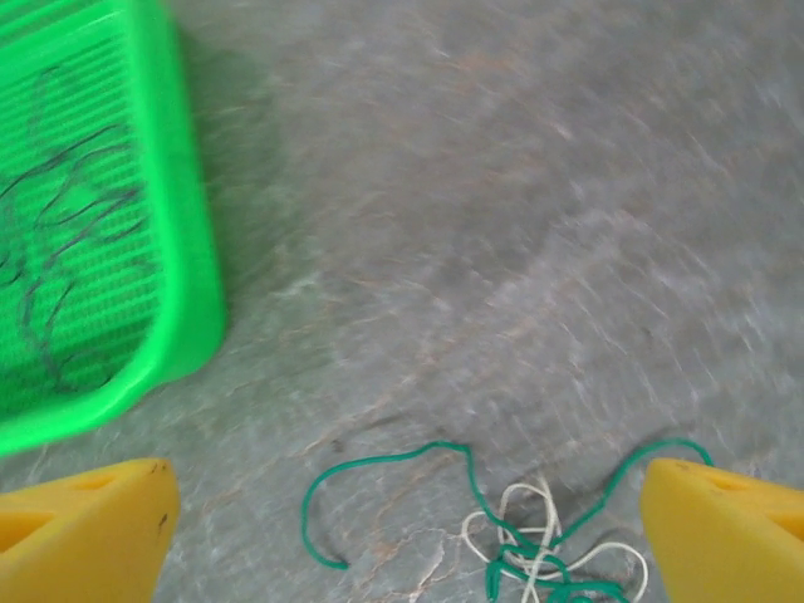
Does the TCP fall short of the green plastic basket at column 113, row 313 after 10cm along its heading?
yes
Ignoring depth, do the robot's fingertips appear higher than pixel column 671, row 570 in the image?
yes
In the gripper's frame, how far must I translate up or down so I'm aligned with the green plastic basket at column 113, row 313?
down 8.3cm
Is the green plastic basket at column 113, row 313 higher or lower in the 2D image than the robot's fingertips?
higher
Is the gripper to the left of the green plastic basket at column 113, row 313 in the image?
no
